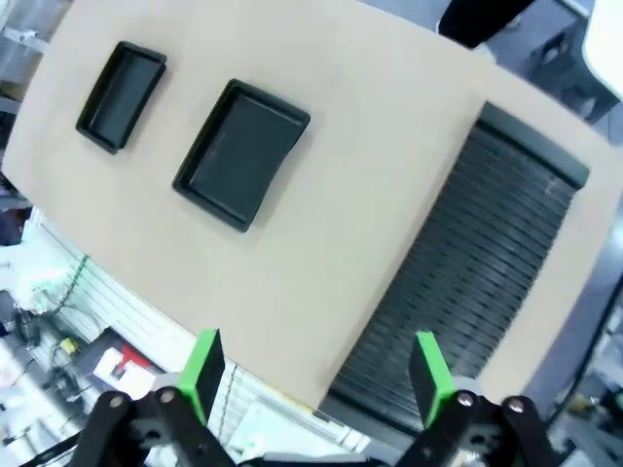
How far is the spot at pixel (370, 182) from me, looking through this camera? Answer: 46.3 centimetres.
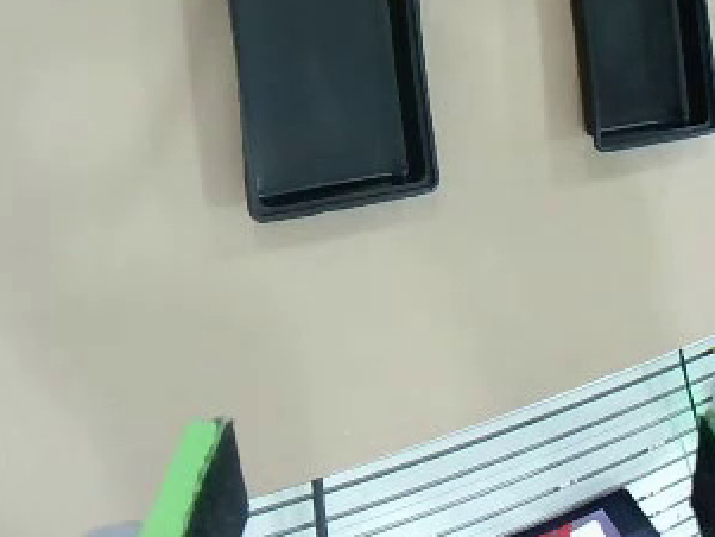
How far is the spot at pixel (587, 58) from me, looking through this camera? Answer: 63.6 centimetres.
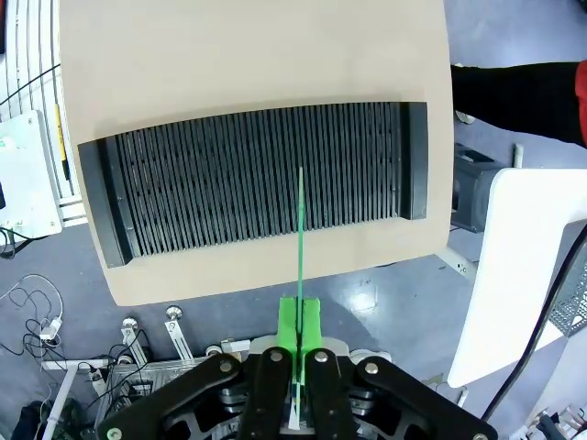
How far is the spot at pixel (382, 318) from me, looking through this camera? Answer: 179.7 centimetres.
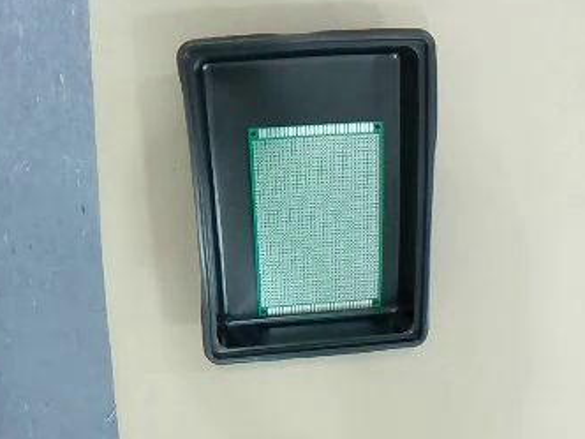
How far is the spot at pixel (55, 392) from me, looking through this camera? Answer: 136.2 centimetres.
